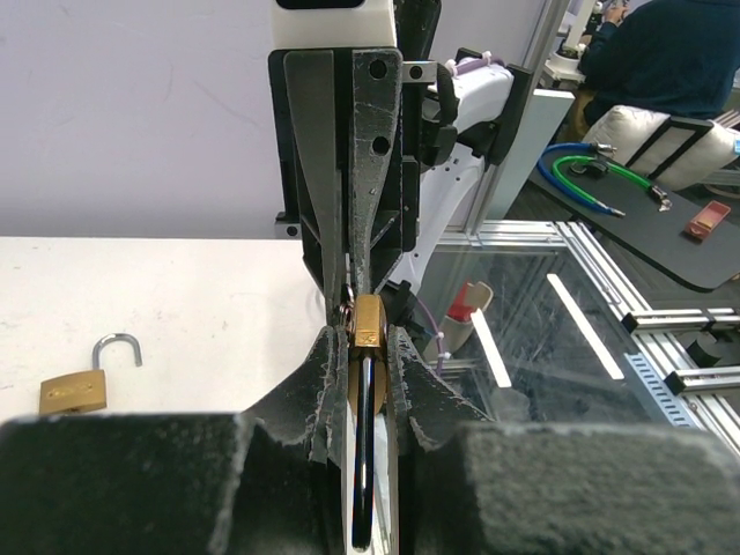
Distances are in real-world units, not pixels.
- the spot at pixel x=183, y=304 / the spot at pixel x=507, y=87 distance: 0.529 m
- the spot at pixel x=359, y=155 / the spot at pixel x=644, y=370 distance: 0.711 m
- the spot at pixel x=316, y=199 / the spot at pixel x=128, y=53 distance: 0.593 m
- the spot at pixel x=359, y=155 depth (from camera): 0.194 m
- the spot at pixel x=644, y=370 camera depth: 0.715 m
